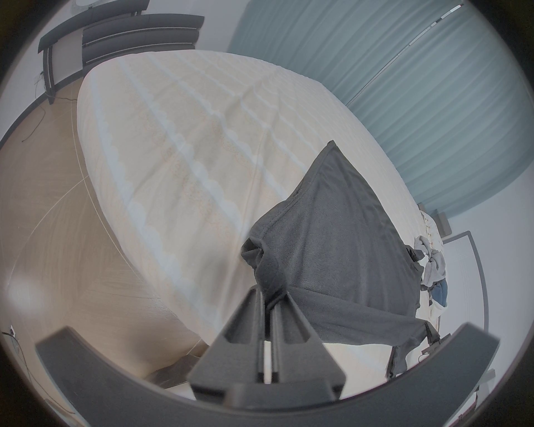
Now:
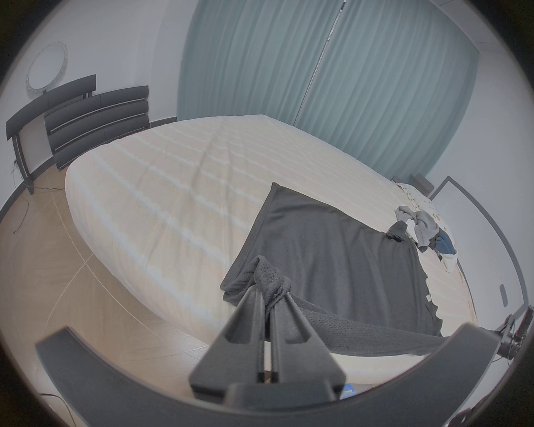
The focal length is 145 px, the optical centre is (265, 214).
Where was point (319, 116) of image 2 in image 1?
[375, 108]
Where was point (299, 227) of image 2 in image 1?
[338, 215]
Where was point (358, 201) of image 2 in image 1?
[391, 213]
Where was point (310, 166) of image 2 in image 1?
[358, 153]
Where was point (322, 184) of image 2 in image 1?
[365, 177]
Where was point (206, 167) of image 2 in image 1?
[249, 103]
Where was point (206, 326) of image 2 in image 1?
[188, 310]
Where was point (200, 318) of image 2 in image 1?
[183, 299]
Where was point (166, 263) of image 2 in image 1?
[157, 205]
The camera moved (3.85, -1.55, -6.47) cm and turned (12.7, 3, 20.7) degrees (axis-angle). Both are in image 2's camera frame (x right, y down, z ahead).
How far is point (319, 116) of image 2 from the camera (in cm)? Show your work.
Same point in image 1: (375, 108)
Lens distortion: too large to triangulate
Depth ≈ 125.7 cm
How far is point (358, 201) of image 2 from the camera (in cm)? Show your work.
Same point in image 1: (391, 213)
Lens distortion: too large to triangulate
Depth ≈ 47.5 cm
